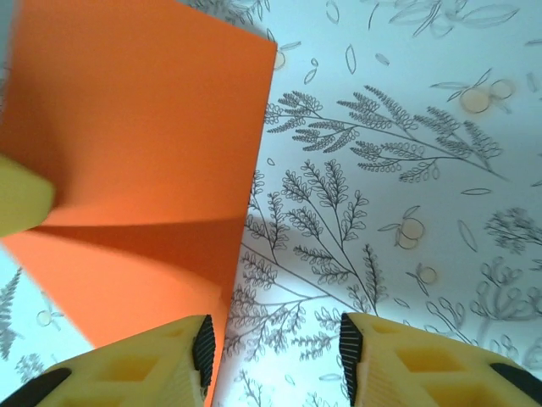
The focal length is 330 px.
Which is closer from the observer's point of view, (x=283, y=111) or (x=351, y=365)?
(x=351, y=365)

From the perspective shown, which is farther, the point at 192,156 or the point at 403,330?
the point at 192,156

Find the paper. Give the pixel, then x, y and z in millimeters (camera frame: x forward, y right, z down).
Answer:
(135, 127), at (136, -57, -31)

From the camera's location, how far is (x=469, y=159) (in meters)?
0.138

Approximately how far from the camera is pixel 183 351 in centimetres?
6.9

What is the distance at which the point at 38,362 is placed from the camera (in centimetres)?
17.3

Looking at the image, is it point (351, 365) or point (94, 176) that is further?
point (94, 176)

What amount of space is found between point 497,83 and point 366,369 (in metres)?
0.131

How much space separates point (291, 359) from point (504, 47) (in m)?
0.163

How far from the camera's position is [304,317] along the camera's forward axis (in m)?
0.148

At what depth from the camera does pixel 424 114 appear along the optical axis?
0.142 metres

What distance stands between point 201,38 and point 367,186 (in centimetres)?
9.9

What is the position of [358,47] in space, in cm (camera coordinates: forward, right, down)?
(15.0, 3.9, -7.1)

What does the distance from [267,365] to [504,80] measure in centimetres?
16.1

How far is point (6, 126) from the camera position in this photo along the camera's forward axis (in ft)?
0.394

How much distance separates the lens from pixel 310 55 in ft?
0.505

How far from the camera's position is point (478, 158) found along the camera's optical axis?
13.7cm

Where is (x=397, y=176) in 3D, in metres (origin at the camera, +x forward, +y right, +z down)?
(0.143, 0.054, -0.011)
